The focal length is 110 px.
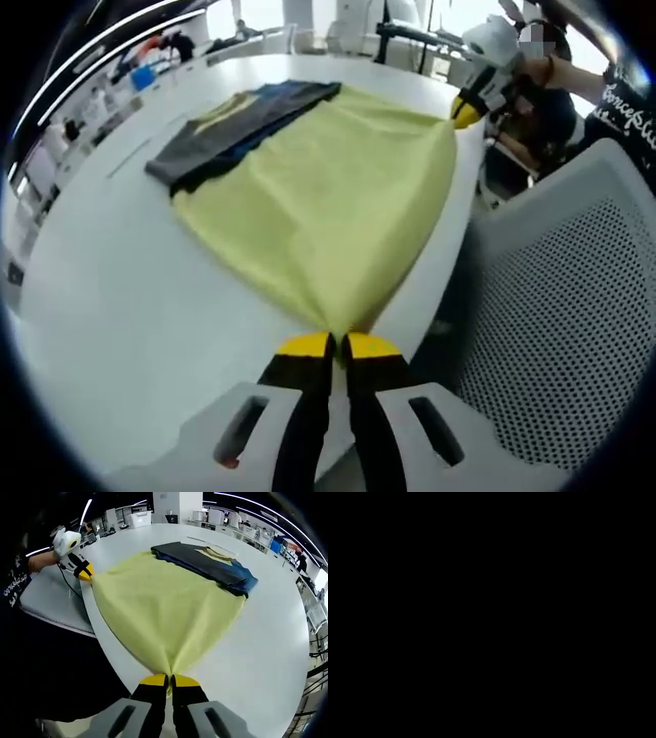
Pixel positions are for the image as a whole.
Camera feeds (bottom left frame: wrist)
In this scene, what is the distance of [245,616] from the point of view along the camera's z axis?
0.16 meters

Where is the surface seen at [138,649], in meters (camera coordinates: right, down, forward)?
(-0.039, 0.034, 0.137)

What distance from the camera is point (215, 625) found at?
0.15 meters

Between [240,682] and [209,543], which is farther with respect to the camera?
[209,543]

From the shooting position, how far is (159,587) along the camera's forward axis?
0.20 meters

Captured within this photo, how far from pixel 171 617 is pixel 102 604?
142 millimetres

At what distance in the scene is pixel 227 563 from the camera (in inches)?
10.38

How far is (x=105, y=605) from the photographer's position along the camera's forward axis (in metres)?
0.18

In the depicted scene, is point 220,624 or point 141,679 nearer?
point 141,679

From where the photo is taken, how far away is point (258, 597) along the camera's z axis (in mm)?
191

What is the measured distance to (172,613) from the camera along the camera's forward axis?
16.3 cm

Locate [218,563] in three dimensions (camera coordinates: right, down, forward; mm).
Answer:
(149, -178, 257)

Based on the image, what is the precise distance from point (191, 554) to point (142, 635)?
0.29 metres

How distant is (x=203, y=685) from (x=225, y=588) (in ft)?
0.65

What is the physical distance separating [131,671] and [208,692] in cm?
10.2

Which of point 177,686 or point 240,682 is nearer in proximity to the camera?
point 177,686

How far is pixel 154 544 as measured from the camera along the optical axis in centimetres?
37.8
